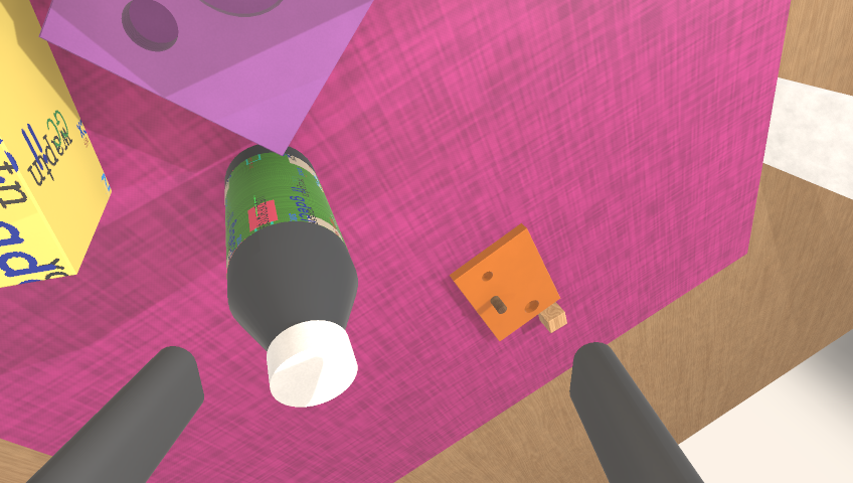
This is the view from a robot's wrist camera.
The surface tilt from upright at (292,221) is 1°.
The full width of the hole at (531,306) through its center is 1.6 cm.
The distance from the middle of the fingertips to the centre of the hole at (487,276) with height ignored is 20.0 cm.
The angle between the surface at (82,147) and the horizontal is 90°.
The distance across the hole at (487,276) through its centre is 1.1 cm.
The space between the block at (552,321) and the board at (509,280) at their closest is 0.4 cm.
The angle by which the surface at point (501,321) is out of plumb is 90°.
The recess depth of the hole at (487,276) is 0.6 cm.
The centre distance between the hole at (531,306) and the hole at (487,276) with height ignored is 7.8 cm.
